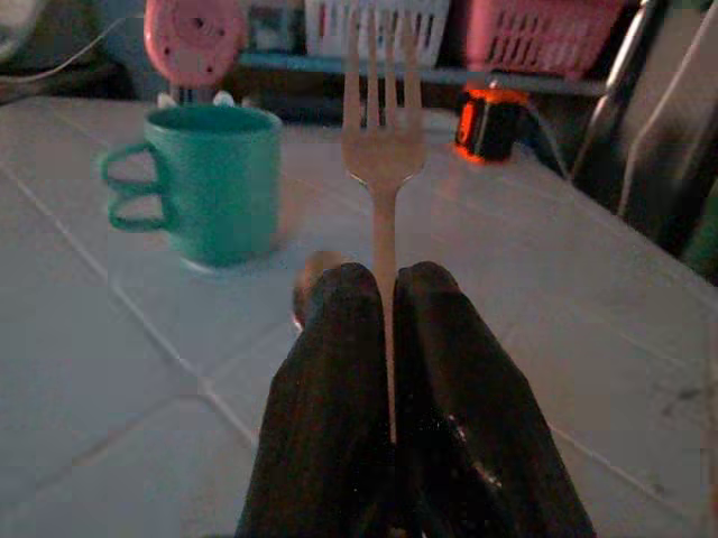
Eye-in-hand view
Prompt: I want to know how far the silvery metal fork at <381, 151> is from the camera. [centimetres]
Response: 12.7

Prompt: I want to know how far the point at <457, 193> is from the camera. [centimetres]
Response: 46.4

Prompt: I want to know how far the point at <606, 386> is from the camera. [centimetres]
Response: 23.2

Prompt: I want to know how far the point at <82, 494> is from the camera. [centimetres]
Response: 15.7

